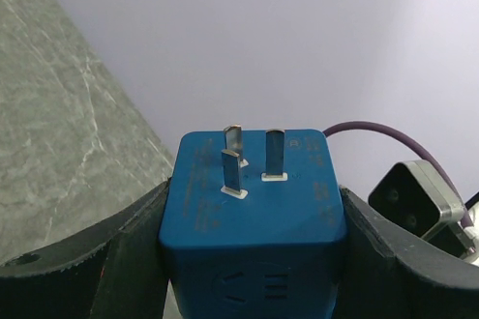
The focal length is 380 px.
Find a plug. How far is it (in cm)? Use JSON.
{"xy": [253, 230], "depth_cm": 11.6}
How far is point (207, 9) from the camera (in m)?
0.701
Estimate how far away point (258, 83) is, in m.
0.716
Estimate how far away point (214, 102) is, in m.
0.730
